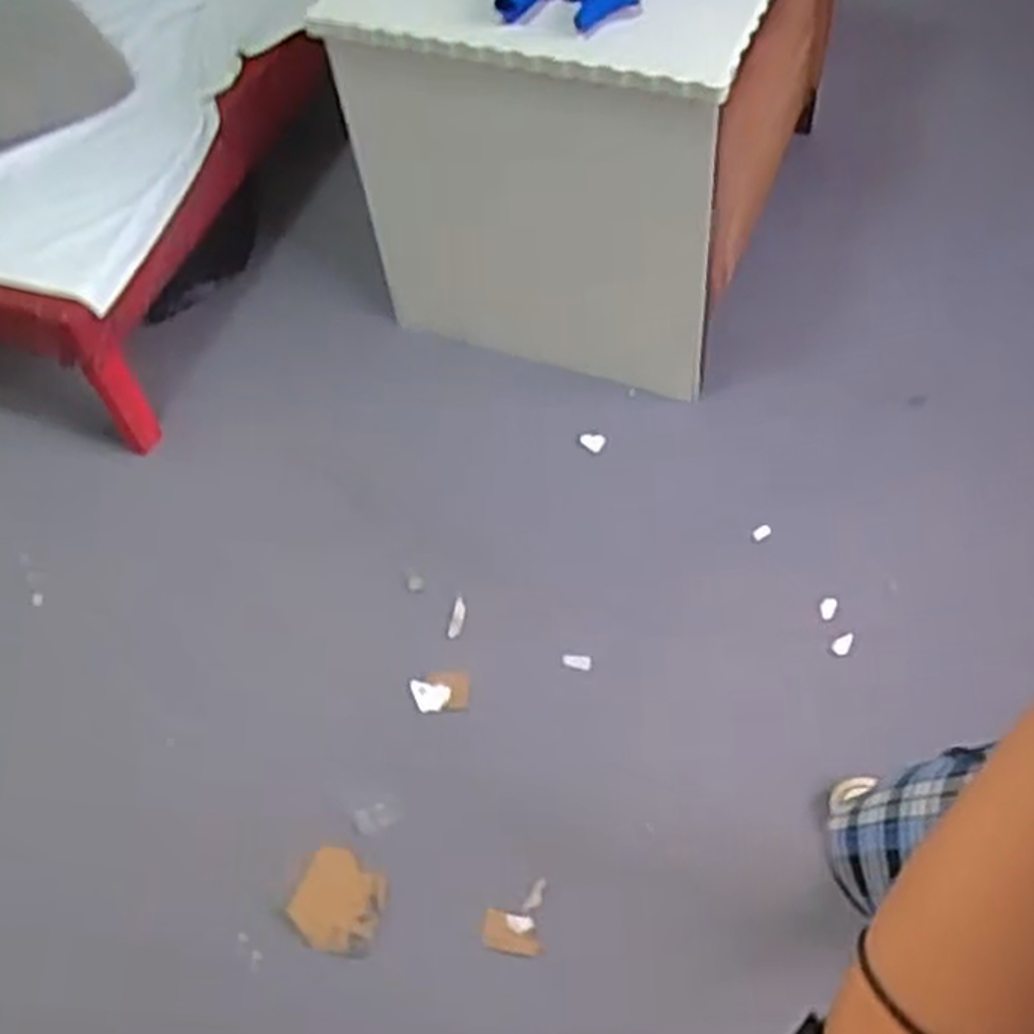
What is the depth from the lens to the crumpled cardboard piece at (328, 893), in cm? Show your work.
Edges: (355, 854), (309, 946)
True size across the view ≈ 13.2 cm
Size in the image = √((355 − 309)² + (946 − 854)²) = 103 px
Focal length ≈ 1100 px
Depth = focal length × true size ÷ size in the image = 1100 × 13.2 ÷ 103 = 141.0 cm
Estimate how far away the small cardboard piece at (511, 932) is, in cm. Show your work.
Edges: (481, 934), (538, 934)
True size across the view ≈ 7.2 cm
Size in the image = 538 − 481 = 57 px
Depth = focal length × true size ÷ size in the image = 1100 × 7.2 ÷ 57 = 138.9 cm
